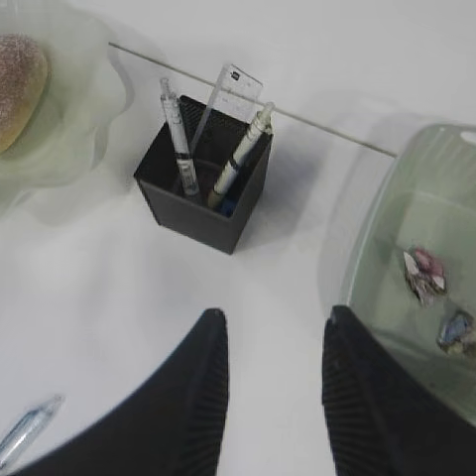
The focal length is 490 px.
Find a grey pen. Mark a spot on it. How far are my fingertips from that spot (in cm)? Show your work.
Where the fingertips would meet: pixel (274, 321), depth ≈ 12.1 cm
Grey pen: pixel (35, 420), depth ≈ 37.5 cm
Forward = object depth − fingertip depth = 37.5 − 12.1 = 25.4 cm
Right of the fingertips ≈ -18.5 cm
Down from the fingertips ≈ 12.9 cm
Total distance = √(forward² + right² + down²) = √(25.4² + (-18.5)² + 12.9²) = 34.0 cm
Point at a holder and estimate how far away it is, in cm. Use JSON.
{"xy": [218, 228], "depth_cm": 35.8}
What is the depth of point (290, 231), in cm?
43.3
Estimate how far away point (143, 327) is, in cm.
40.1
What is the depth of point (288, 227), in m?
0.434
